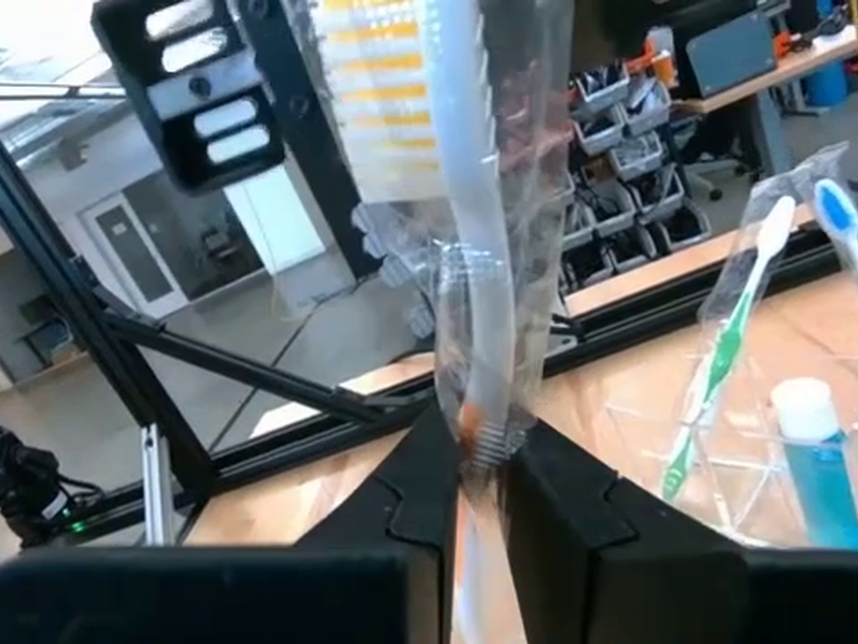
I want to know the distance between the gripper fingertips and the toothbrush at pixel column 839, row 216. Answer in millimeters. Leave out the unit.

245

